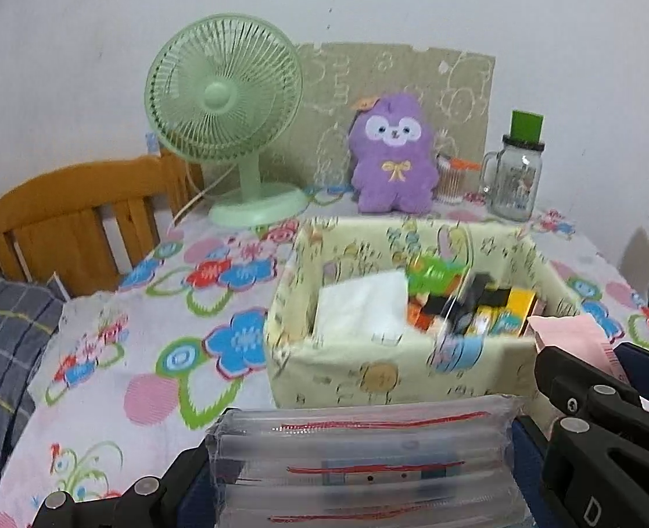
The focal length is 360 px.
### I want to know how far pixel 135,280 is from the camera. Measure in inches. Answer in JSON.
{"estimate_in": 17.3}

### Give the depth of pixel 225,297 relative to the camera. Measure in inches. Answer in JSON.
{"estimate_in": 15.3}

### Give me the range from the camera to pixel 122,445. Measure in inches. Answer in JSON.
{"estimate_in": 8.9}

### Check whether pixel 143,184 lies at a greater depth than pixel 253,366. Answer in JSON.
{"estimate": true}

